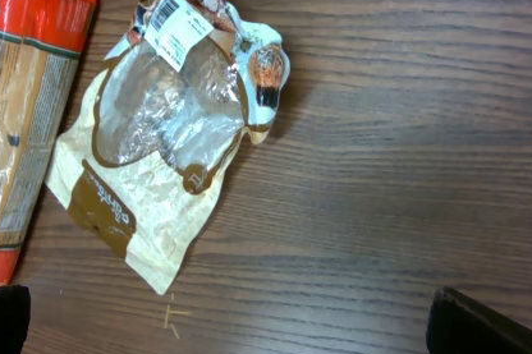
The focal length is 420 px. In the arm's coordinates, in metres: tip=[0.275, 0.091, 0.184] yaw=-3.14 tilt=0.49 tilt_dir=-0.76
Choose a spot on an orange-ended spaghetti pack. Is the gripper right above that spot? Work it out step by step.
Orange-ended spaghetti pack: pixel (37, 37)
Spot straight below the gripper: (333, 184)
Offset right in the image ~ -0.210 m
Offset up in the image ~ 0.102 m
Image right, in the arm's axes = (cos(yaw), sin(yaw)) = (cos(-3.14), sin(-3.14)) = (-1.000, -0.002)
Image up, in the arm's axes = (-sin(yaw), cos(yaw)) = (0.002, -1.000)
Move = offset right * image right + offset up * image up = -0.210 * (-1.000, -0.002) + 0.102 * (0.002, -1.000) = (0.210, -0.102) m
Target = tip + move = (0.275, 0.091) + (0.210, -0.102) = (0.485, -0.011) m
Length of the move = sqrt(0.210**2 + (-0.102)**2) = 0.233 m
Lined up (within 0.02 m)? 0.233 >= 0.02, so no
